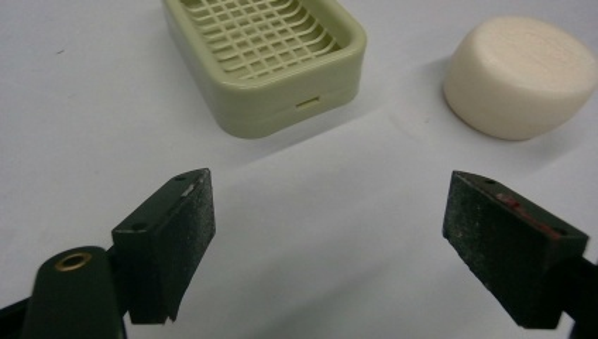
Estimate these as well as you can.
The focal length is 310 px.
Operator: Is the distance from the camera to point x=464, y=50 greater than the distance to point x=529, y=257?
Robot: Yes
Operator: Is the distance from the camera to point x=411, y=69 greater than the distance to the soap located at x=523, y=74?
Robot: Yes
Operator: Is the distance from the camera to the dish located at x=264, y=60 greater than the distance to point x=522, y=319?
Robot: Yes
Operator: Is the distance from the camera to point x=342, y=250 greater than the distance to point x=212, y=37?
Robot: No
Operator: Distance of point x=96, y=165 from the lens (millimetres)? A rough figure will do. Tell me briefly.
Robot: It's roughly 147 millimetres from the lens.
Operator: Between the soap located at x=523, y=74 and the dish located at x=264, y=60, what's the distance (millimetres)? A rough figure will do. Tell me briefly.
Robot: Close to 127 millimetres.
